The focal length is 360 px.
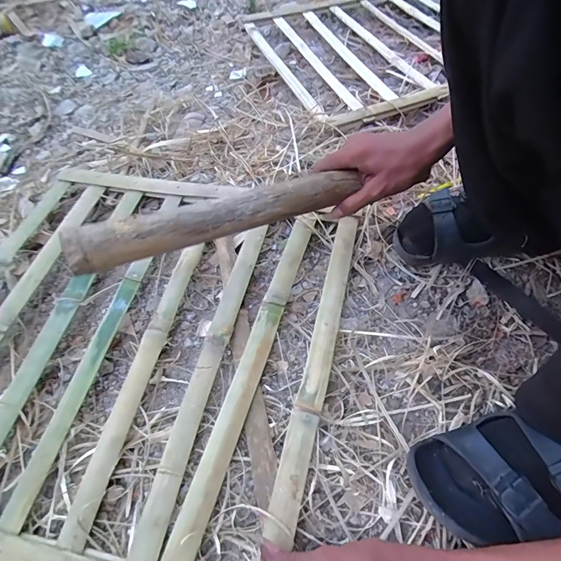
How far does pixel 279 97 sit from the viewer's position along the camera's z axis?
0.765 m

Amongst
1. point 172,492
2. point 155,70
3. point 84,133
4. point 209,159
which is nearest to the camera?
point 172,492

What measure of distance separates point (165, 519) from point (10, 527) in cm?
14.5

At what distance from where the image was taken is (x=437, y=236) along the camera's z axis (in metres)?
0.473

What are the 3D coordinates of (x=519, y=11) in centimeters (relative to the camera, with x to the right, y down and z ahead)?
(12.2, -13.7, 18.2)

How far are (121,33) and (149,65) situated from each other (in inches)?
7.60

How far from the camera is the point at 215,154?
646mm

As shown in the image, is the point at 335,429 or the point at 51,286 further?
the point at 51,286

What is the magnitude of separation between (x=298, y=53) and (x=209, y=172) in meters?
0.448

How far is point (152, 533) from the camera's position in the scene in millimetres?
329

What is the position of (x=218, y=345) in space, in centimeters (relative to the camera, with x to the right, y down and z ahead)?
(-7.3, 7.6, 41.9)

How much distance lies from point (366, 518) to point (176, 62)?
100.3cm

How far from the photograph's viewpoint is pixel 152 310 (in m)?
0.482

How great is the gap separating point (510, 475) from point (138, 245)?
1.275ft

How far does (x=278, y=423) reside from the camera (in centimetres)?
39.8

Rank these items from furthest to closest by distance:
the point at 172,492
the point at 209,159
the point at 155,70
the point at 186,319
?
1. the point at 155,70
2. the point at 209,159
3. the point at 186,319
4. the point at 172,492

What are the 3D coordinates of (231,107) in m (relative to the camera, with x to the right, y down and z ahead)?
(-0.100, -0.356, 0.734)

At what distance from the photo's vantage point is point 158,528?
0.332m

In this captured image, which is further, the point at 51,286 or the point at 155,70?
the point at 155,70

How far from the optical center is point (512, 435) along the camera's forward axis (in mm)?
336

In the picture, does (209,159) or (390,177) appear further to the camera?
(209,159)

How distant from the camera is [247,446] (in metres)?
0.385

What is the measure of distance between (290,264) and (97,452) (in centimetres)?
30.6
